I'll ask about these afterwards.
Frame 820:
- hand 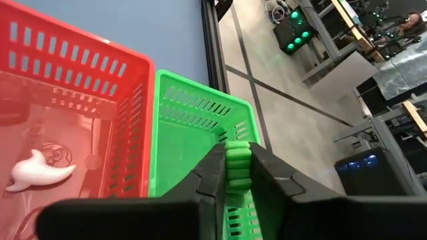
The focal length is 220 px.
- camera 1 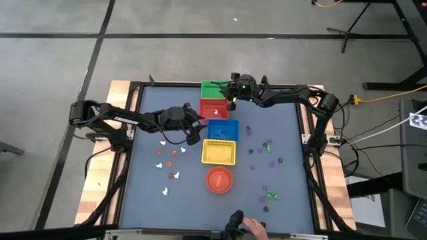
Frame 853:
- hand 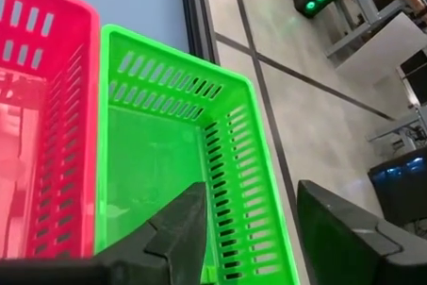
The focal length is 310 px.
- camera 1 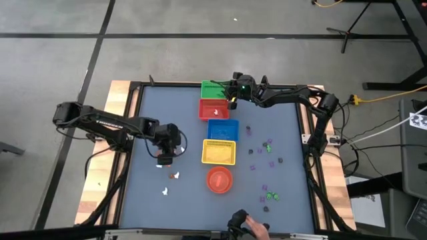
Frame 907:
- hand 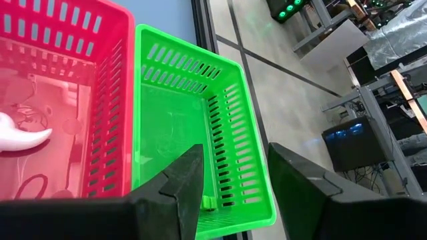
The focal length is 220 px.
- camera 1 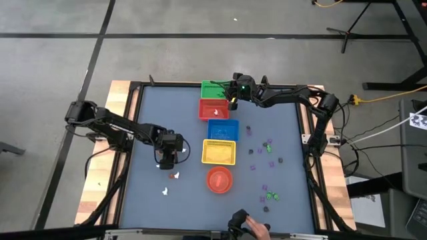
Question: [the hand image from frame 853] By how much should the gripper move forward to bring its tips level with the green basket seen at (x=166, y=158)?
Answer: Approximately 108 mm.

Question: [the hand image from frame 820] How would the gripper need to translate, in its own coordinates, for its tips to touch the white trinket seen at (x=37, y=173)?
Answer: Left by 122 mm, then down by 24 mm, then forward by 20 mm.

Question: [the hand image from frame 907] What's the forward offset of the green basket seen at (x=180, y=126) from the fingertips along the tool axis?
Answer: Approximately 104 mm.

